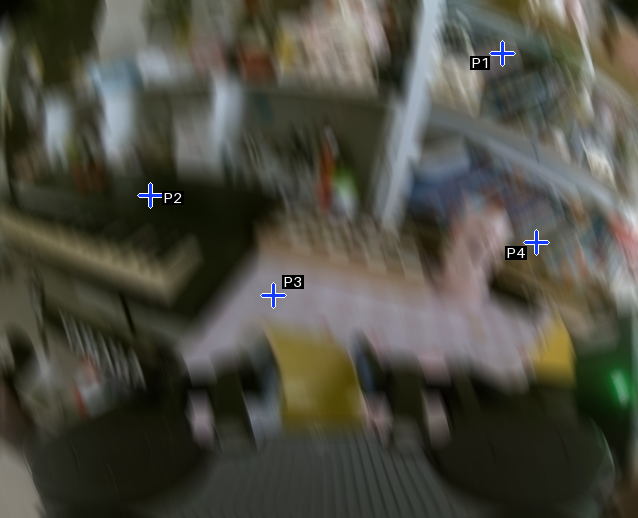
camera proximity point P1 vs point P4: Point P1.
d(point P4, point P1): 45.5 centimetres.
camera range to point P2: 52.8 centimetres.
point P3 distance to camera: 41.9 centimetres.
